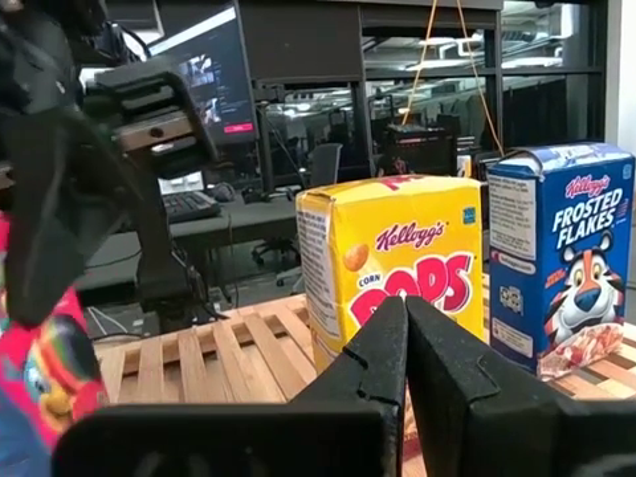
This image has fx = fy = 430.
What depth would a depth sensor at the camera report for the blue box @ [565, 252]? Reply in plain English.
It's roughly 233 millimetres from the lens.
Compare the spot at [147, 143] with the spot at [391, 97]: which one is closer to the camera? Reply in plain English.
That would be the spot at [147, 143].
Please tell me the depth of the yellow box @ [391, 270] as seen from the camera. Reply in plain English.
About 188 millimetres from the camera.
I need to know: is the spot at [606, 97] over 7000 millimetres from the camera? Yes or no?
No.
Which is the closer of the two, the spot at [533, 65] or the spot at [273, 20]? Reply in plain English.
The spot at [273, 20] is nearer.
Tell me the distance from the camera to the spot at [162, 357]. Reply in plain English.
It's 343 millimetres away.
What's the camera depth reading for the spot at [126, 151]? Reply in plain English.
214 millimetres or so.
